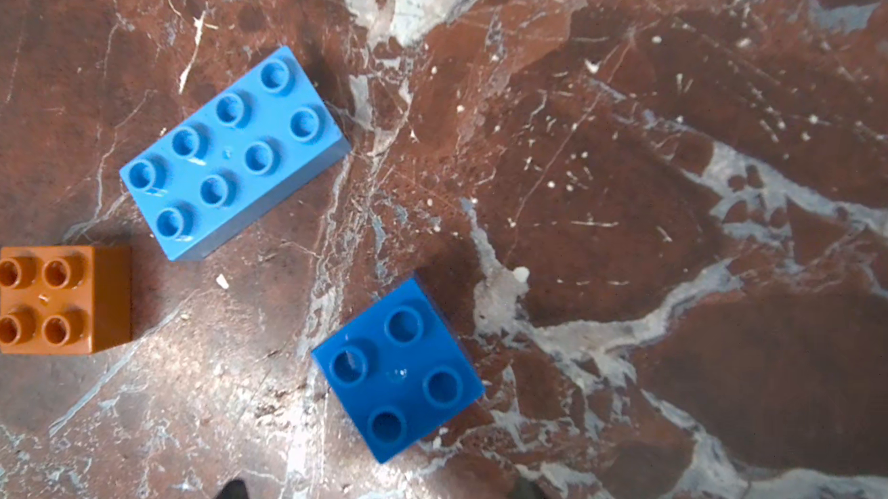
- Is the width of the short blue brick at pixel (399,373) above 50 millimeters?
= No
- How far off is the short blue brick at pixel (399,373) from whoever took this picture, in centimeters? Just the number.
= 11.5
